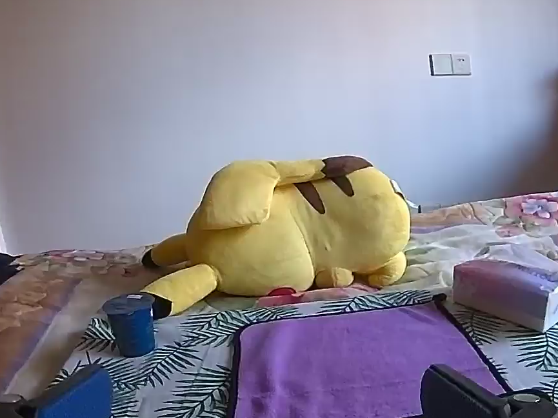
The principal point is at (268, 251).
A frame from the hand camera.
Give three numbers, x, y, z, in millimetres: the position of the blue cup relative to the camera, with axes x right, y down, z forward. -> (-173, 85, 576)
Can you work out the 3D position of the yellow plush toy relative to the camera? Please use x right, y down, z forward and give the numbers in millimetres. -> (45, -44, 790)
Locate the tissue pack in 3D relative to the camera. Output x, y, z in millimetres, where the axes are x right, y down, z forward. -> (308, 45, 562)
